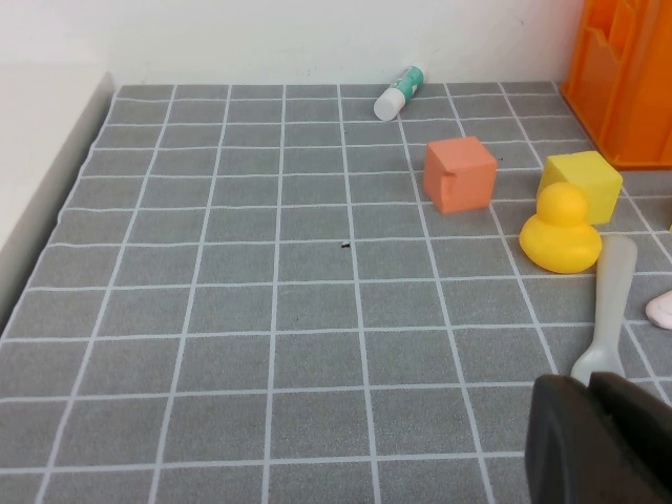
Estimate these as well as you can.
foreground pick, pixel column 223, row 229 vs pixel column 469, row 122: pixel column 223, row 229
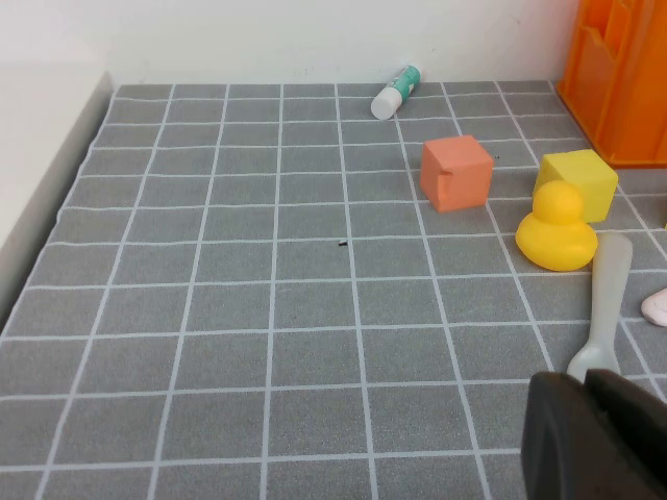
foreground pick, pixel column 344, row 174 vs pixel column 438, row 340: pixel column 438, row 340
